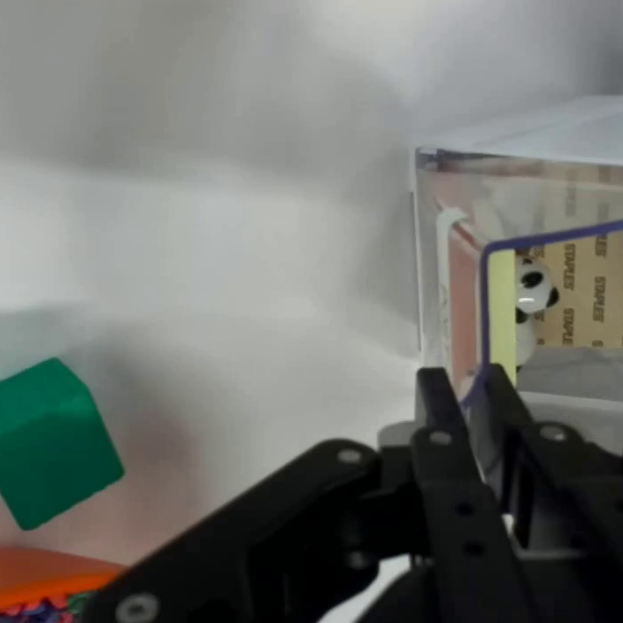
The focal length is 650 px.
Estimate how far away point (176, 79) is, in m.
0.187
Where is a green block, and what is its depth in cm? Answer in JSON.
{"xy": [28, 419], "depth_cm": 16.5}
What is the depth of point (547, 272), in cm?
22.0
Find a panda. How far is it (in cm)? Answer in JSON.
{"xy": [536, 293], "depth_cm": 22.1}
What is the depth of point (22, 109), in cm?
16.5
